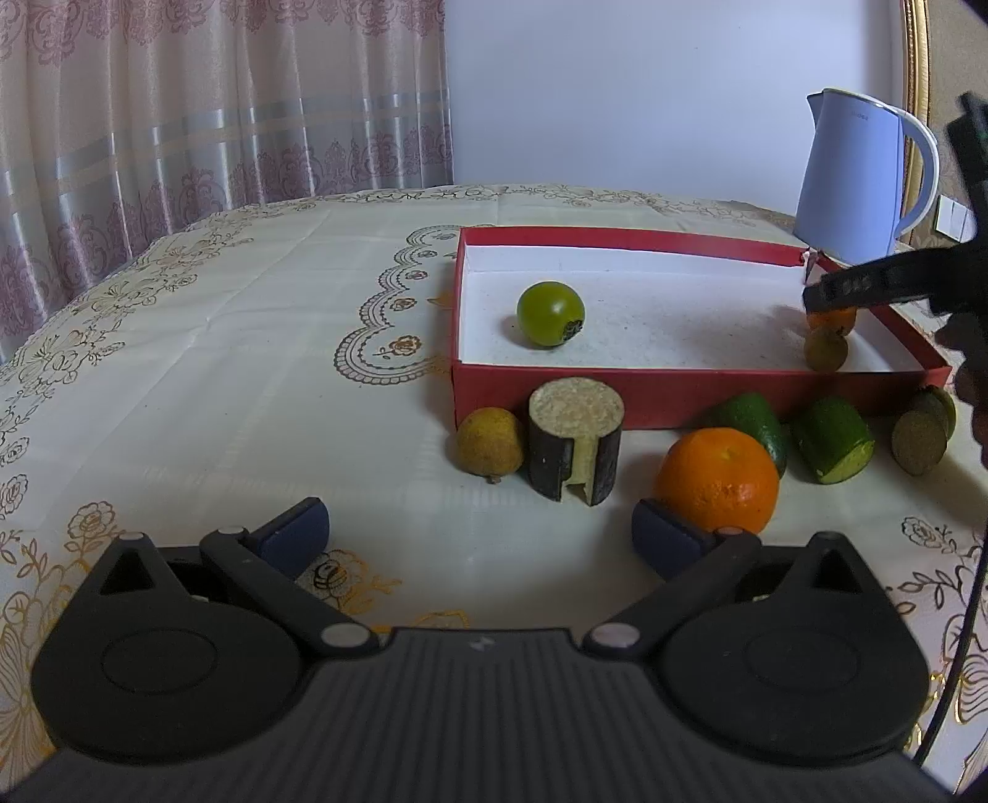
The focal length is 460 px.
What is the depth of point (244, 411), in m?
0.21
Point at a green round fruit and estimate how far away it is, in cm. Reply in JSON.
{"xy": [550, 311], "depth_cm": 23.1}
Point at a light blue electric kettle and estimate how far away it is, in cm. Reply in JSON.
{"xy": [852, 182], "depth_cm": 39.6}
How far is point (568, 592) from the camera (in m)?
0.13
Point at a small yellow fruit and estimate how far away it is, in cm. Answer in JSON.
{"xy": [488, 436], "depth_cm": 16.8}
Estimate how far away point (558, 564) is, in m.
0.14
